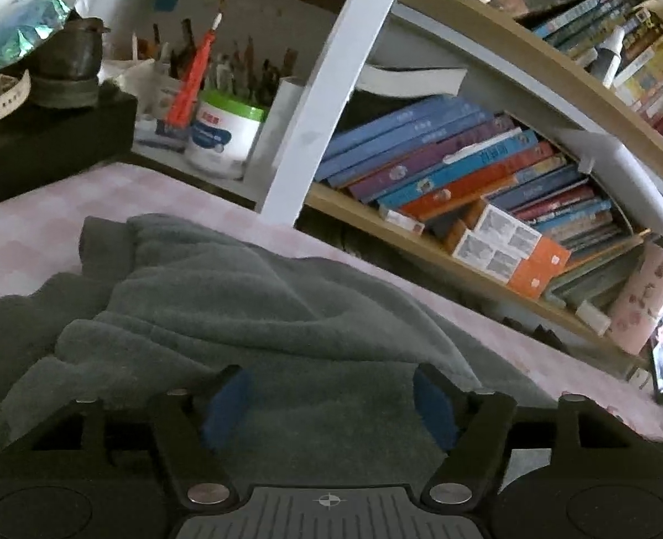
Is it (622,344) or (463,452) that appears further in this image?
(622,344)

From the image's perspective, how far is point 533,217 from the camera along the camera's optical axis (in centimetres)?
52.0

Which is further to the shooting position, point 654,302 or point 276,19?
point 276,19

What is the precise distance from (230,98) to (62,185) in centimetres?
24.3

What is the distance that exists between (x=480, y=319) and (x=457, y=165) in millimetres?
198

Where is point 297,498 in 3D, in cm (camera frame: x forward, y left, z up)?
(6.0, 0.6, -3.7)

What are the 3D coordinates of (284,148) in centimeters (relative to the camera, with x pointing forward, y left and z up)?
(43.6, 5.1, 13.2)

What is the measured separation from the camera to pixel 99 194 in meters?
0.323

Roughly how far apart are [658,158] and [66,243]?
698mm

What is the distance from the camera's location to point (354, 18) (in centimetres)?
36.6

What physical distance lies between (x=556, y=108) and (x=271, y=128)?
0.402m

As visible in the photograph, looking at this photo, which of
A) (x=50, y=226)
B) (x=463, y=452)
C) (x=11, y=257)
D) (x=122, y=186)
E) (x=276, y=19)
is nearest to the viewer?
(x=463, y=452)

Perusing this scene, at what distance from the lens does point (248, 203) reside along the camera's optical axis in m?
0.519

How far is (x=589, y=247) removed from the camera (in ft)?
1.758

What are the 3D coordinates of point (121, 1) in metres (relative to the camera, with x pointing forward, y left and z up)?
(0.519, 0.351, 0.451)

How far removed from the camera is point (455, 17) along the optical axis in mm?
430

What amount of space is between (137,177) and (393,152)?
0.309 meters

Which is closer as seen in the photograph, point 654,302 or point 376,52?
point 654,302

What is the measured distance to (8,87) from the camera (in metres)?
0.260

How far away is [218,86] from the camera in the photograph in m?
0.541

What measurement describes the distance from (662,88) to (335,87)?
510 millimetres

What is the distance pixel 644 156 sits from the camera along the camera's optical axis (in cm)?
47.8

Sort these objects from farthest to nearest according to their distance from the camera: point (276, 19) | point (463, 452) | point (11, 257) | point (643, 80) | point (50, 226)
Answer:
point (276, 19) > point (643, 80) > point (50, 226) > point (11, 257) > point (463, 452)
